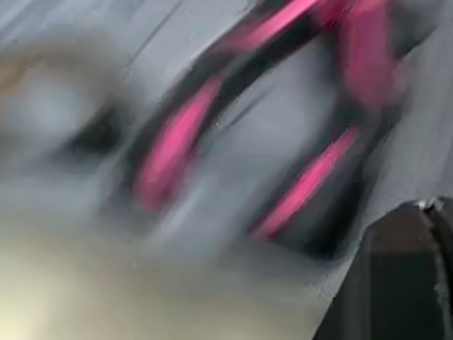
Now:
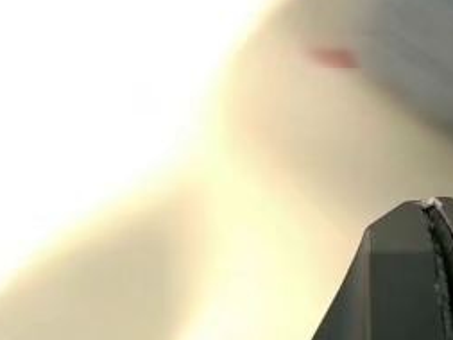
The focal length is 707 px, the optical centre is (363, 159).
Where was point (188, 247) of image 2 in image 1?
out of view
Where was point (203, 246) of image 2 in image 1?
out of view
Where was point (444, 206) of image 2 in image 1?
on the gripper
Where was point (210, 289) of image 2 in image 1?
out of view
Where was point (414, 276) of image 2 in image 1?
on the gripper
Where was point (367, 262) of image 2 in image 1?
on the gripper
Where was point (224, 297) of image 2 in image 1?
out of view
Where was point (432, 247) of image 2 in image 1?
on the gripper
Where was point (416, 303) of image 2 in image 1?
on the gripper
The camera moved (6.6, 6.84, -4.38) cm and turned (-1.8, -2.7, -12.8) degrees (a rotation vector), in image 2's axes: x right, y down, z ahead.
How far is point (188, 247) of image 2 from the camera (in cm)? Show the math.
Same point in image 1: out of view, so can't triangulate
Estimated depth ≈ 14.1 cm
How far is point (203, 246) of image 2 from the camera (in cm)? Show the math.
Same point in image 1: out of view, so can't triangulate
Estimated depth ≈ 14.2 cm
